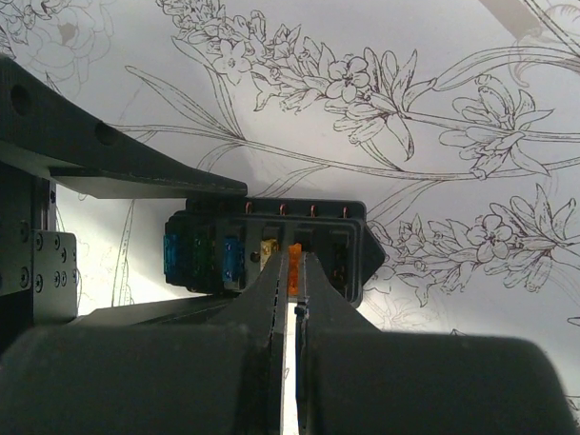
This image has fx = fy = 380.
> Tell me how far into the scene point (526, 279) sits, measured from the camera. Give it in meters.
0.168
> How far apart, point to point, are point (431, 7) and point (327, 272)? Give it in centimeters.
13.0
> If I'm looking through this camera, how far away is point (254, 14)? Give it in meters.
0.190
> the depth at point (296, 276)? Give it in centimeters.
11.9
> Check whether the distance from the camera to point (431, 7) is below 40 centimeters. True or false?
True
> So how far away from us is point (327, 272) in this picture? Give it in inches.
6.4
